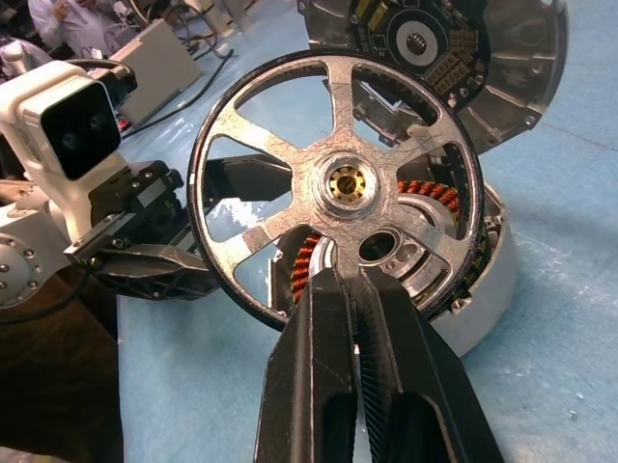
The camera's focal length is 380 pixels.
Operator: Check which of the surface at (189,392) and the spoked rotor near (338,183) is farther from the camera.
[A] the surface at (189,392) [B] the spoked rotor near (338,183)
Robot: [A]
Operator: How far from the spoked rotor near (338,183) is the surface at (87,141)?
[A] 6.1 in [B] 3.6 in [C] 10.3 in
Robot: [A]
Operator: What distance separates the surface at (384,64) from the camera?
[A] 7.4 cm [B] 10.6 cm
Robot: [B]
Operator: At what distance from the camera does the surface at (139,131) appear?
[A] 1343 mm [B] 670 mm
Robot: [B]
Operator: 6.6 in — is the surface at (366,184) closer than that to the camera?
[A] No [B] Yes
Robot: [B]
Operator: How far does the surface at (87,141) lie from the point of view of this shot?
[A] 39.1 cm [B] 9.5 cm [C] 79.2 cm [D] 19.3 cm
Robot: [D]
